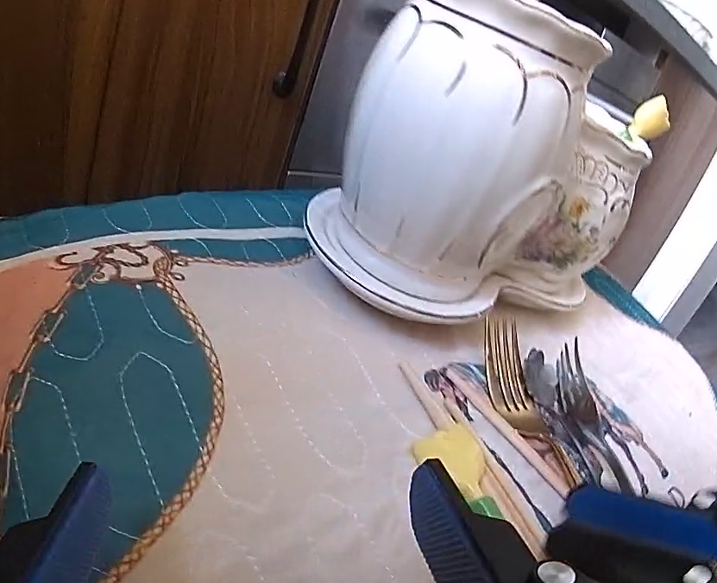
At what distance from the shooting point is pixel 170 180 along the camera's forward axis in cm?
46.9

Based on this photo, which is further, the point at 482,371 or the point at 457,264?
the point at 482,371

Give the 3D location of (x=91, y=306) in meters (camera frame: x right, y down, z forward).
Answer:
(-0.096, 0.004, 0.175)

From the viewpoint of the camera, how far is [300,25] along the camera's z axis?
1.407 feet

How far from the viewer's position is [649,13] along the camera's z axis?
584 mm

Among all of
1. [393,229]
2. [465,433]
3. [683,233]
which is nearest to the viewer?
[465,433]

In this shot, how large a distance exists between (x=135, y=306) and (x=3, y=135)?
298 millimetres

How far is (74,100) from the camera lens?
371 millimetres

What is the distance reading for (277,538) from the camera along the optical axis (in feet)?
0.46

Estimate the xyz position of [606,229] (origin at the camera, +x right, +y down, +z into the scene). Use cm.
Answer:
(12.8, -3.3, 25.2)

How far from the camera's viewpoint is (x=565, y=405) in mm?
246

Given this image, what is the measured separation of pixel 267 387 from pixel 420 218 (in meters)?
0.09

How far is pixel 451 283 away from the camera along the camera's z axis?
23.2cm

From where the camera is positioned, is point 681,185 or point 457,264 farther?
point 681,185

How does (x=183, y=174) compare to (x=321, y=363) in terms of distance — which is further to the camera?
(x=183, y=174)

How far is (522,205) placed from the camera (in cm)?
19.9

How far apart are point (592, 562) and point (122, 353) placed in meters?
0.16

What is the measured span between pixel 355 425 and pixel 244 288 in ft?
0.25

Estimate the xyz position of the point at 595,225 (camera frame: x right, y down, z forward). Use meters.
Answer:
(0.120, -0.034, 0.247)

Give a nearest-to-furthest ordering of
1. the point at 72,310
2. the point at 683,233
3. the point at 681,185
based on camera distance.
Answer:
1. the point at 72,310
2. the point at 681,185
3. the point at 683,233

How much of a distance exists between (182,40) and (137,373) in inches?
13.12

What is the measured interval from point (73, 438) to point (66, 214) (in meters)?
0.12

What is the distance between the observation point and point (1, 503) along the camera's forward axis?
0.11m
